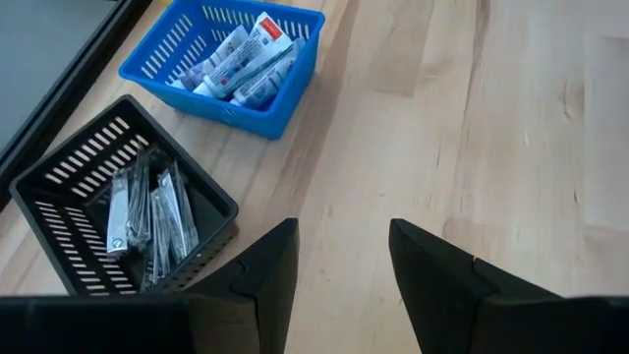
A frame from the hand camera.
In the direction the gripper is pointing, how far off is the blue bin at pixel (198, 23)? About 260 mm.
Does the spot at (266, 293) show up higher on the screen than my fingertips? No.
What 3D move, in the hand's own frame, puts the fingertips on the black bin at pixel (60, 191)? The gripper should go 227 mm left, 44 mm down and 148 mm forward.
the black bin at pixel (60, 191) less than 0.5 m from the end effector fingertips Yes
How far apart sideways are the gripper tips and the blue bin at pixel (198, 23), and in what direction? 133 mm left or so.
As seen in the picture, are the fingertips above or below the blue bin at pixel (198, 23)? The fingertips appear below the blue bin at pixel (198, 23) in the picture.
